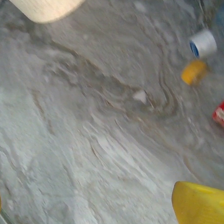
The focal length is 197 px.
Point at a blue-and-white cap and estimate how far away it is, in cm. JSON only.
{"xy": [203, 43], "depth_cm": 24.4}
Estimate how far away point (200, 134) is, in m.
0.253
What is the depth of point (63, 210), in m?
0.306
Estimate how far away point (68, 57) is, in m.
0.399
